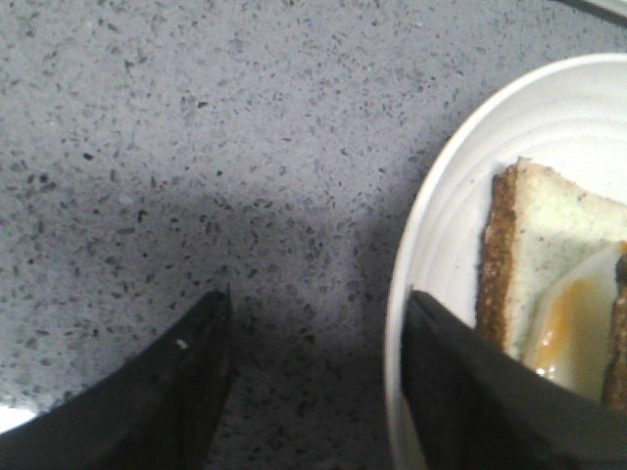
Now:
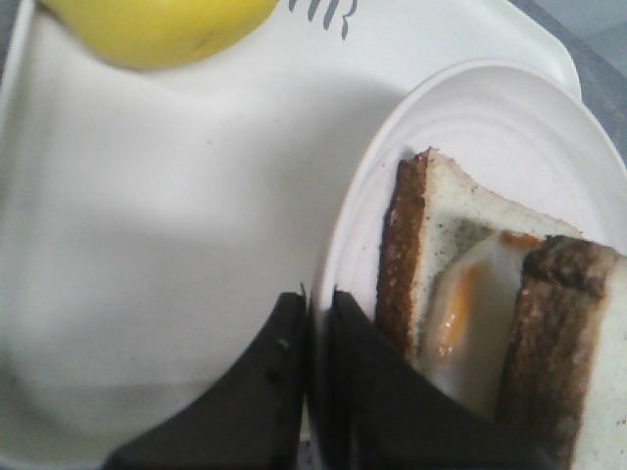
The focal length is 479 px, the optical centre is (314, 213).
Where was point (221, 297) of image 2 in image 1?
out of view
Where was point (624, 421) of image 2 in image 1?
out of view
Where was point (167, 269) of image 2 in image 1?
out of view
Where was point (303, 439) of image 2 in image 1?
out of view
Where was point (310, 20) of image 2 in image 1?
out of view
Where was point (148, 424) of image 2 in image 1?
out of view
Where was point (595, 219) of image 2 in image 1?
out of view
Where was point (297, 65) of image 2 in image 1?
out of view
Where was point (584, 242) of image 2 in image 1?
out of view
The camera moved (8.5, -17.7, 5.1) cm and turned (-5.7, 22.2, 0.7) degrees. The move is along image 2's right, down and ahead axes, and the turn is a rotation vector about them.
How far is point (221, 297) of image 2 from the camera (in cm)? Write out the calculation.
Same point in image 1: out of view, so can't triangulate
Depth ≈ 18.3 cm
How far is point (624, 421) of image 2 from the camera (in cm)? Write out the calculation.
Same point in image 1: out of view, so can't triangulate
Depth ≈ 12.2 cm
